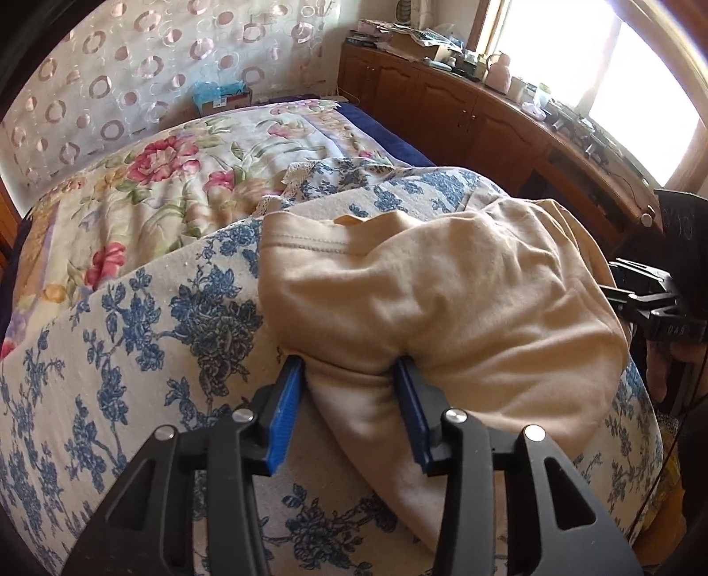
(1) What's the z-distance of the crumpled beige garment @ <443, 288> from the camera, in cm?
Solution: 12.0
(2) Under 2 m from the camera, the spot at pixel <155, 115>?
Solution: Yes.
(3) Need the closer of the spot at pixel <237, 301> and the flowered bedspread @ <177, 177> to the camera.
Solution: spot at pixel <237, 301>
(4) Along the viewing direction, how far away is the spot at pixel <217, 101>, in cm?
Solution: 108.4
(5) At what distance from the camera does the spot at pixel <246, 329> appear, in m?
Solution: 0.136
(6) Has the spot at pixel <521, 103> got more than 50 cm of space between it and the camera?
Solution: Yes.
